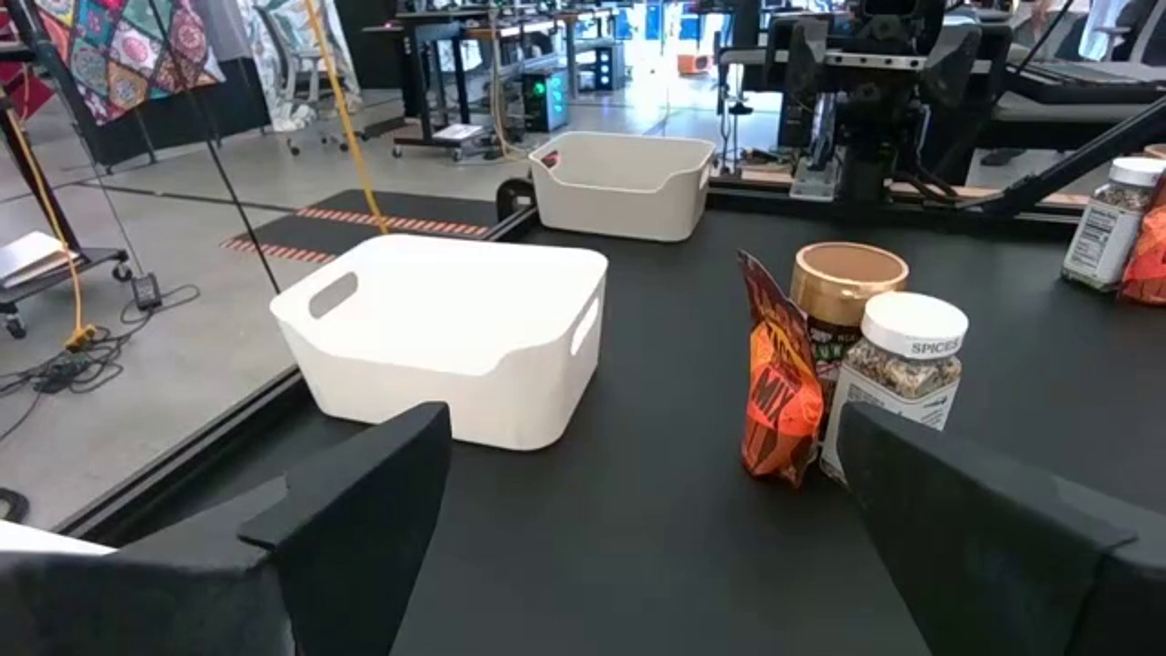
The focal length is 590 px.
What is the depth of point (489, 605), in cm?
27.3
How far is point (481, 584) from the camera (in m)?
0.284
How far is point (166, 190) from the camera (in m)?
3.911
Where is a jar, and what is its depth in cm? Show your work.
Position in the image: (900, 370)
Edges: (840, 376), (950, 407)
Span in pixels = √((950 − 840)² + (407 − 376)²) = 114 px
Physical span ≈ 5.4 cm
Depth = focal length × physical span / span in pixels = 590 × 5.4 / 114 = 27.9 cm
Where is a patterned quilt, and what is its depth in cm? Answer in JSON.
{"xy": [102, 30], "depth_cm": 393.3}
